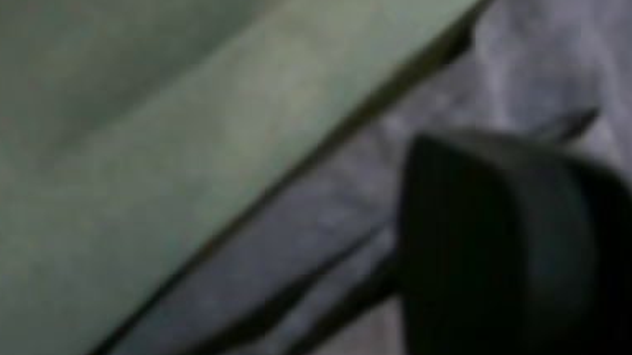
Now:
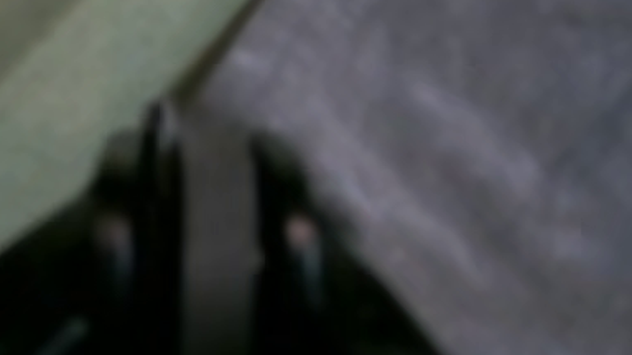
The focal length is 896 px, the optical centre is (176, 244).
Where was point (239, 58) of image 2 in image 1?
out of view
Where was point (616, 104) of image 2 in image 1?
out of view
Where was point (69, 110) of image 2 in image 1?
out of view
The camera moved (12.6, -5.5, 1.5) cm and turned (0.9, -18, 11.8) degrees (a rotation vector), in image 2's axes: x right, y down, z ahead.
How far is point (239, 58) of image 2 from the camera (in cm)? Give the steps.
Same point in image 1: out of view, so can't triangulate
Depth ≈ 16.5 cm
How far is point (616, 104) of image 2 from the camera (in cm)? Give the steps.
Same point in image 1: out of view, so can't triangulate
Depth ≈ 17.5 cm
